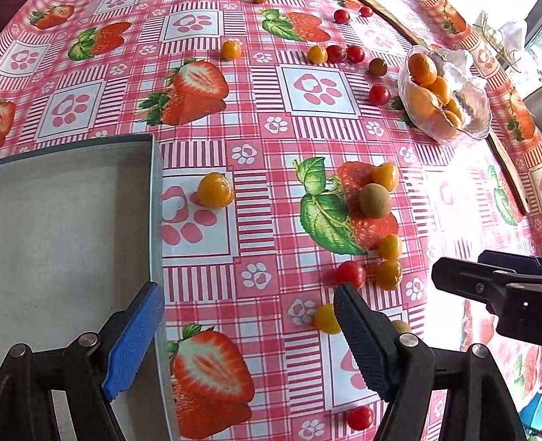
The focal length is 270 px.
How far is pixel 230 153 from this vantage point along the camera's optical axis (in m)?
0.21

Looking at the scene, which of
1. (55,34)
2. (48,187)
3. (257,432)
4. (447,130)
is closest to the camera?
(257,432)

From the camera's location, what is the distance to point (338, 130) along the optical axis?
22.8 cm

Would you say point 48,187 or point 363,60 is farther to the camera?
point 363,60

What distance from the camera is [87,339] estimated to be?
0.07m

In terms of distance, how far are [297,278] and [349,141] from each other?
129 mm

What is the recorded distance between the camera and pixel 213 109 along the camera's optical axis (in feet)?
0.71

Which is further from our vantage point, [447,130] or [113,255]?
[447,130]

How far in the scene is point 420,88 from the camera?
202 millimetres

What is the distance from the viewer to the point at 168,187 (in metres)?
0.19

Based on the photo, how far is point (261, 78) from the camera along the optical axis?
0.771ft

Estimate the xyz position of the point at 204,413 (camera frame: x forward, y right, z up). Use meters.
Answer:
(0.147, -0.043, -0.134)

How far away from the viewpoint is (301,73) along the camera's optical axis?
24.5 centimetres

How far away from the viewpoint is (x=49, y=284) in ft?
0.48

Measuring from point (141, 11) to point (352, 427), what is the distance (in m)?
0.51

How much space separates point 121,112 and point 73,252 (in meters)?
0.13

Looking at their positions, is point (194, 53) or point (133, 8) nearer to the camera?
point (194, 53)

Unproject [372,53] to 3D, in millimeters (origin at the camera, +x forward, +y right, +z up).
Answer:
(279, 135, 210)

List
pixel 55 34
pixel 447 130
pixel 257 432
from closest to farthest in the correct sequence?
pixel 257 432
pixel 447 130
pixel 55 34

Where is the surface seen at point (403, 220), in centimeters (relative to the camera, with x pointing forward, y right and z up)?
(21.1, 11.4, 0.0)

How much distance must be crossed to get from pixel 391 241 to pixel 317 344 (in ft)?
0.30

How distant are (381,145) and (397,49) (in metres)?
0.20
